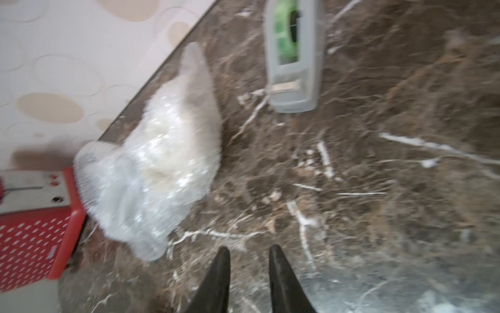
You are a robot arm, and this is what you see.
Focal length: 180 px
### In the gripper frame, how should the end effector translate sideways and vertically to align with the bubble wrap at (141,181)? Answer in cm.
Shift 15.6 centimetres left and 5.6 centimetres down.

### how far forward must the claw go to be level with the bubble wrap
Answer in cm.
Estimated 14.5 centimetres.

